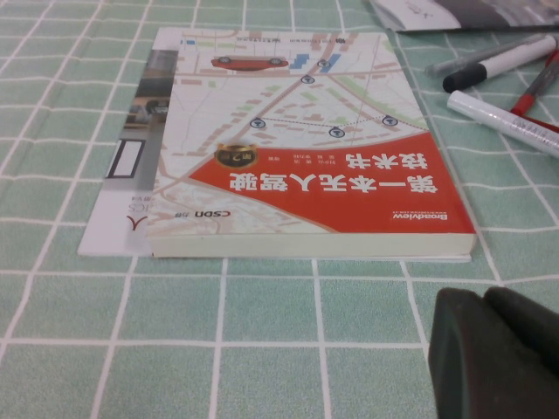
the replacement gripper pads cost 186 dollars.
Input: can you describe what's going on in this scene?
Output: a book with a red and white cover lies on a green checked surface, on top of another printed item. a few pens or markers are off to the right, and part of a dark gripper shows in the lower right corner.
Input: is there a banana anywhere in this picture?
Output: no, there's no banana in view.
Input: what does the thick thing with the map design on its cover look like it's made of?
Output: it looks like it's made of paper, with a printed cover.
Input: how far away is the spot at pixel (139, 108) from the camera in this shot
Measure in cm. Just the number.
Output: 40.4
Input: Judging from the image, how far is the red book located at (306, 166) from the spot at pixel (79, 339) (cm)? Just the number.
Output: 16.2
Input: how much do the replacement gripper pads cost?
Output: they cost 186 dollars.
